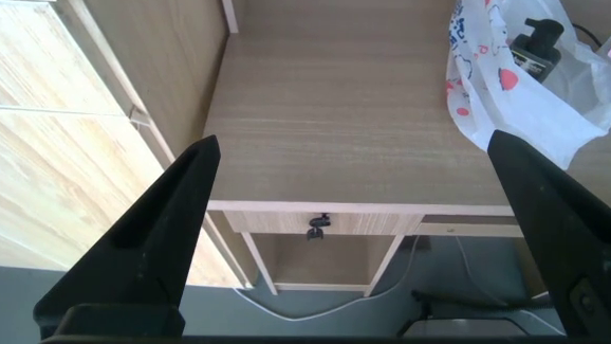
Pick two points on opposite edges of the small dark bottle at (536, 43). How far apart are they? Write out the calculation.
Real size ≈ 5.5 cm
Edge pixels: (520, 34), (559, 58)
Size in the image = sqrt((559 - 520)^2 + (58 - 34)^2) = 46 px
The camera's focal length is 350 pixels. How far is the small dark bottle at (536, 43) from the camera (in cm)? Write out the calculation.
Depth = focal length * real size / size in the image = 350 * 5.5 / 46 = 41.8 cm
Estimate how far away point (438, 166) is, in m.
0.455
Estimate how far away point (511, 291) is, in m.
1.035
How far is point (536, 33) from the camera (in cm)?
42.7
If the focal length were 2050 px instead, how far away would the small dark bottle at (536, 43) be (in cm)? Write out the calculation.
Depth = focal length * real size / size in the image = 2050 * 5.5 / 46 = 245.1 cm
